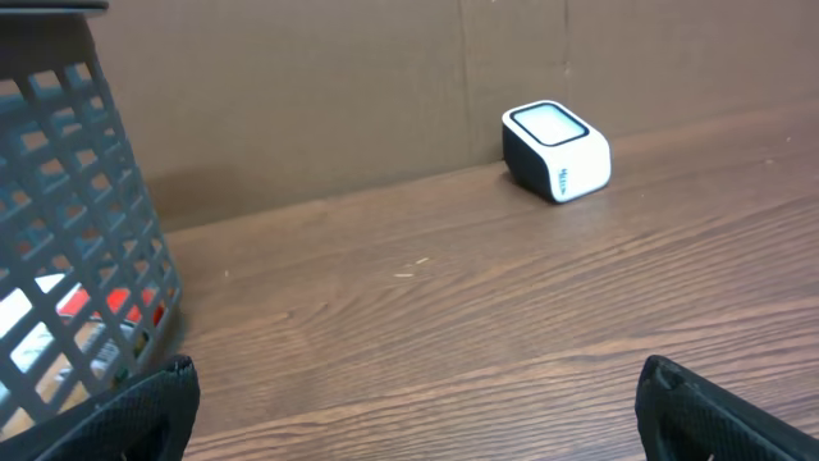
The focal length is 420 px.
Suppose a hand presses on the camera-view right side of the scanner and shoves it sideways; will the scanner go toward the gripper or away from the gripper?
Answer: toward the gripper
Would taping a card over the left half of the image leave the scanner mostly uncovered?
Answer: yes
